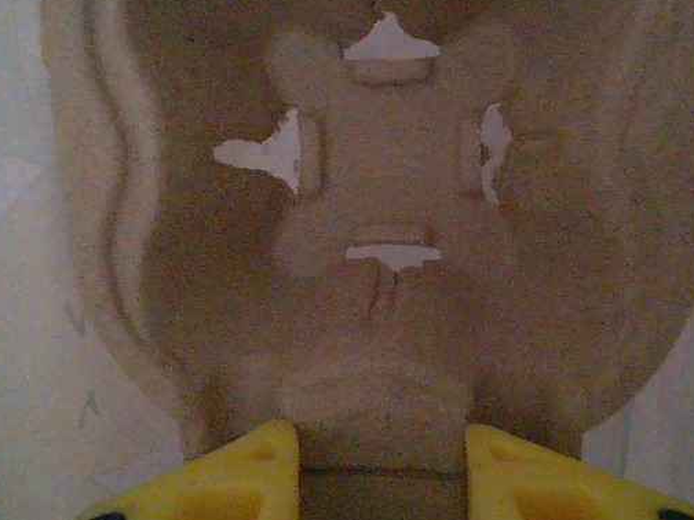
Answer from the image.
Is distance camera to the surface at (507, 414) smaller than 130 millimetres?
Yes.
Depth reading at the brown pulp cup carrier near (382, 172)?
120 millimetres.
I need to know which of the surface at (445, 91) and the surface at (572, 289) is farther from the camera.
The surface at (445, 91).
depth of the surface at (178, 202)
99 millimetres.
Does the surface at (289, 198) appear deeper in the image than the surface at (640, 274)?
Yes.
